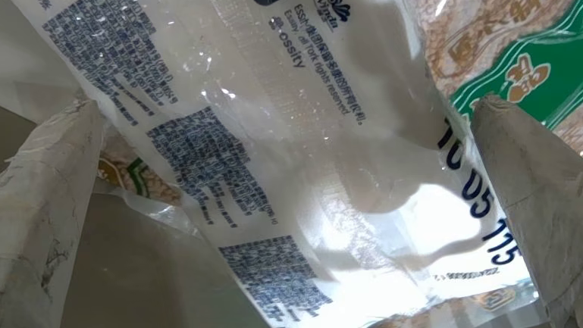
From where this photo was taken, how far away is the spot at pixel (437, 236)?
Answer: About 144 millimeters from the camera.
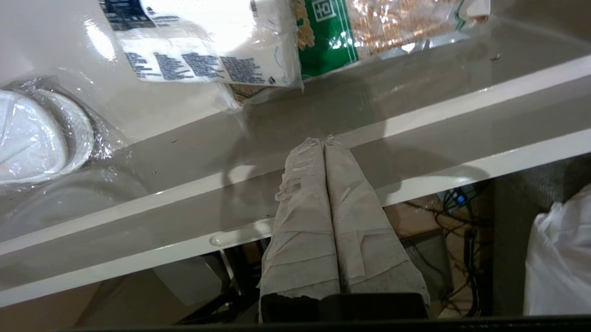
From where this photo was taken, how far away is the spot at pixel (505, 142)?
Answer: About 182 millimeters from the camera.
